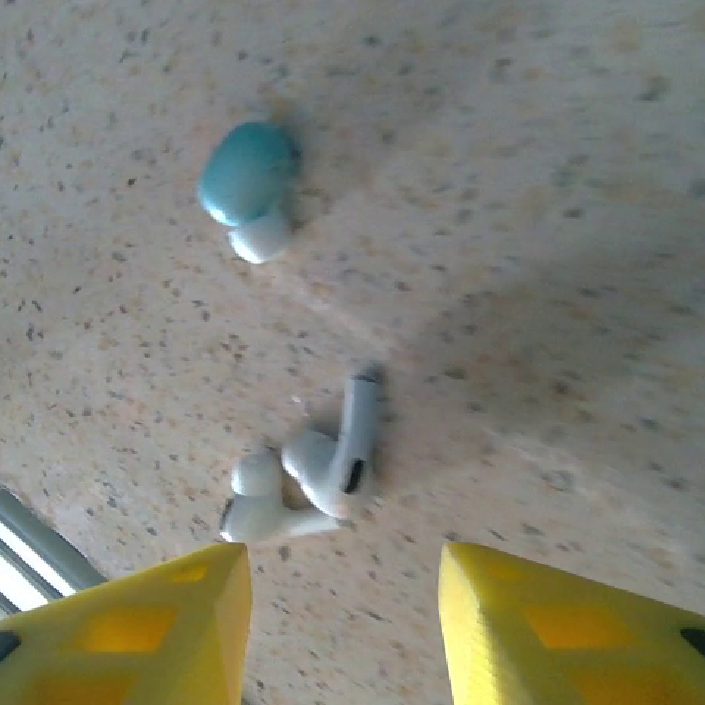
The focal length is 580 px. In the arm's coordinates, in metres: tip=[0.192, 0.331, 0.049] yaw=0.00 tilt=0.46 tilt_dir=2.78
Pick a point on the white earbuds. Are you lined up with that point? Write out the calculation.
White earbuds: pixel (306, 476)
Going straight down, the gripper lands at: (419, 463)
Error right in the picture ≈ -0.022 m
Error up in the picture ≈ -0.001 m
Picture right, in the arm's axes = (cos(yaw), sin(yaw)) = (cos(0.00), sin(0.00)) = (1.000, 0.000)
Picture up, in the arm's axes = (-sin(yaw), cos(yaw)) = (0.000, 1.000)
Move = error right × picture right + error up × picture up = -0.022 × (1.000, 0.000) + (-0.001) × (0.000, 1.000) = (-0.022, -0.001) m
New position = tip + move = (0.192, 0.331) + (-0.022, -0.001) = (0.170, 0.330) m
Distance to move = √((-0.022)² + (-0.001)²) = 0.022 m
Lined up (within 0.02 m)? 0.022 ≥ 0.02, so no
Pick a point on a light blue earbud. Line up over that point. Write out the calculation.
Light blue earbud: pixel (248, 175)
Going straight down, the gripper lands at: (419, 463)
Error right in the picture ≈ -0.032 m
Error up in the picture ≈ 0.062 m
Picture right, in the arm's axes = (cos(yaw), sin(yaw)) = (cos(0.00), sin(0.00)) = (1.000, 0.000)
Picture up, in the arm's axes = (-sin(yaw), cos(yaw)) = (0.000, 1.000)
Move = error right × picture right + error up × picture up = -0.032 × (1.000, 0.000) + 0.062 × (0.000, 1.000) = (-0.032, 0.062) m
New position = tip + move = (0.192, 0.331) + (-0.032, 0.062) = (0.160, 0.393) m
Distance to move = √((-0.032)² + 0.062²) = 0.070 m
Lined up already (within 0.02 m)? 0.070 ≥ 0.02, so no
